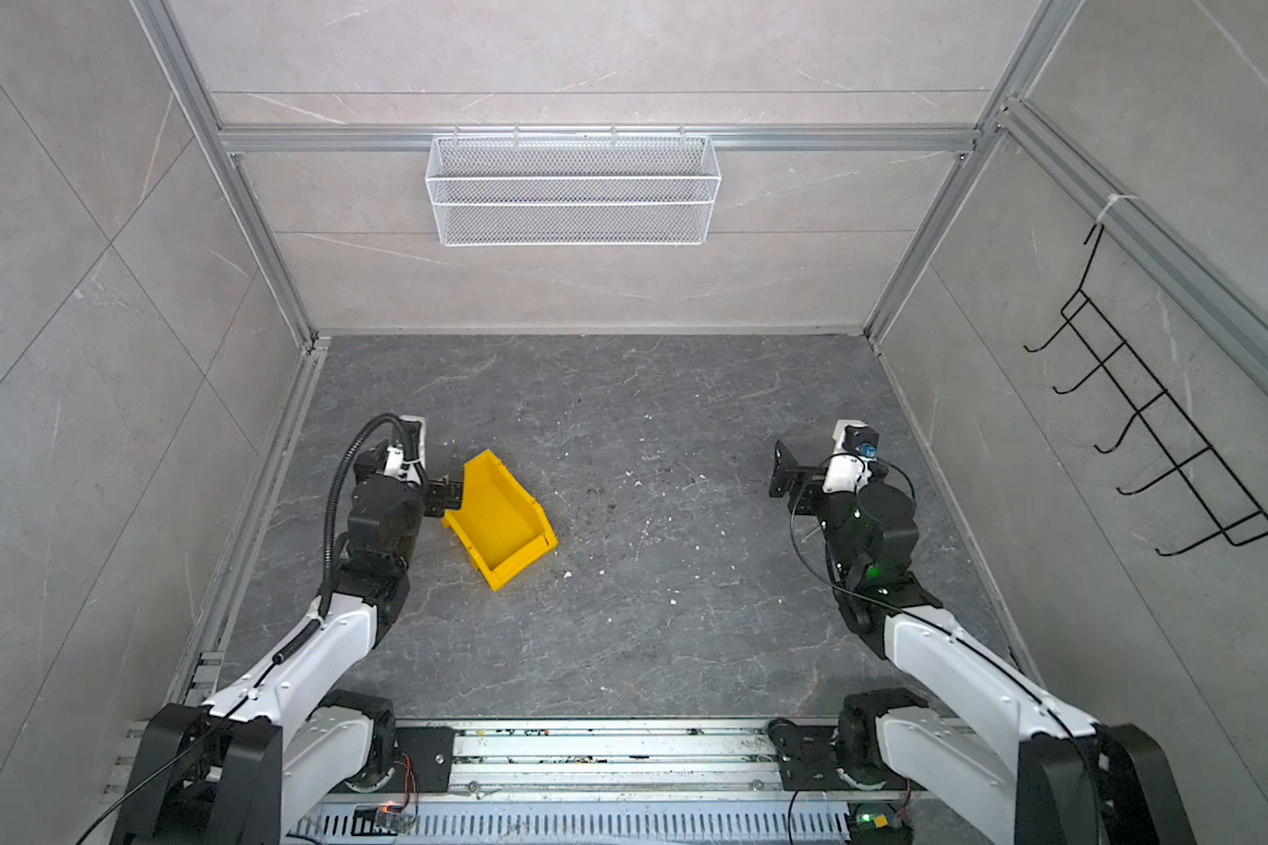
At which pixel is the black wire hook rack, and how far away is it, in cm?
(1235, 518), 59.9 cm
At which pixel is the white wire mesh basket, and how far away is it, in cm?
(475, 198), 90.4 cm
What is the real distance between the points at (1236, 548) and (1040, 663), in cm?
36.8
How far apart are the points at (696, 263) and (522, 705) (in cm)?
81.3
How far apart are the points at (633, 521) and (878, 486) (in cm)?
39.8
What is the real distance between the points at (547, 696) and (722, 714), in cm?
23.3
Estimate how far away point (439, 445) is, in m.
1.060
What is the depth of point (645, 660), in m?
0.831
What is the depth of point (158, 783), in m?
0.410
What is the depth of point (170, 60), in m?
0.831
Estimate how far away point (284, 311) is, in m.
1.185
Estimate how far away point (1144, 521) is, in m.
0.710
